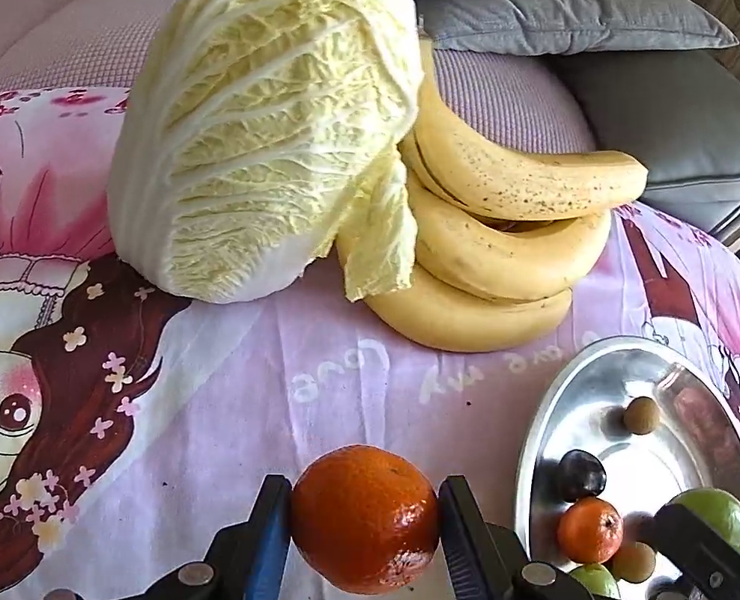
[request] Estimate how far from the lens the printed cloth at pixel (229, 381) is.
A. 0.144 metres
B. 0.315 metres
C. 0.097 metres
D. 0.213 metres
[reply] D
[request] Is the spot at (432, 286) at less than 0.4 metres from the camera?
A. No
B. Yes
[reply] B
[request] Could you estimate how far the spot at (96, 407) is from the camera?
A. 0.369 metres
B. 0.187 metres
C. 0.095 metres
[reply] B
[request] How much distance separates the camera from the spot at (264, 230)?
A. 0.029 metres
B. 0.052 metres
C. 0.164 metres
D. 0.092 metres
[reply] C
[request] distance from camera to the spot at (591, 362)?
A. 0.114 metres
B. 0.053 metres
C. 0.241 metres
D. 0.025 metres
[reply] C
